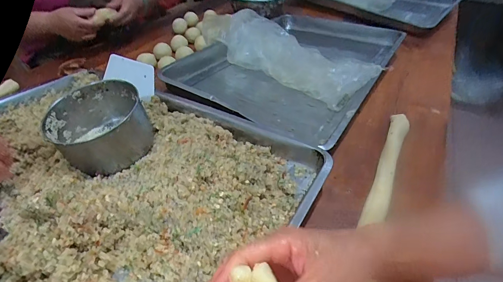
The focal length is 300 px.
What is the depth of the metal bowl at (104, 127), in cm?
46.7
